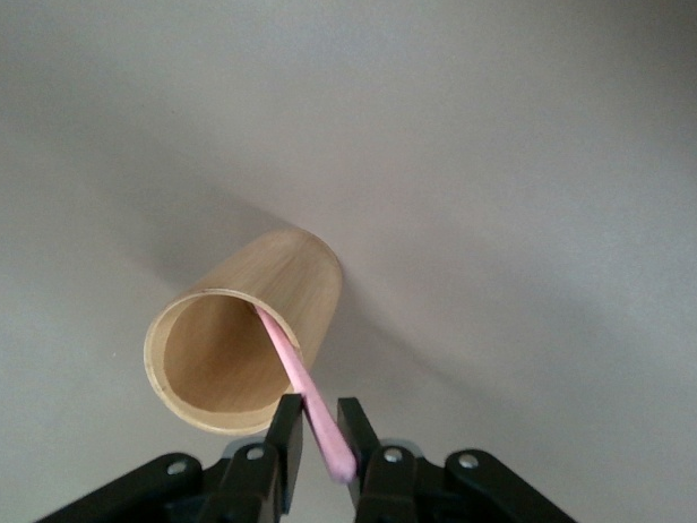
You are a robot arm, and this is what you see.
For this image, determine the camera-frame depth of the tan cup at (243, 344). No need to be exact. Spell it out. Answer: Twenty-nine centimetres
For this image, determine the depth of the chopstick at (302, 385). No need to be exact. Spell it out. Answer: Seventeen centimetres
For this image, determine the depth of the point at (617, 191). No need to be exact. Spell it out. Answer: Twenty-eight centimetres
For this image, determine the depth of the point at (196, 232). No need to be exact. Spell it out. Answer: Thirty-three centimetres
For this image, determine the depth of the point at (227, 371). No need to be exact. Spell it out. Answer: Twenty-six centimetres
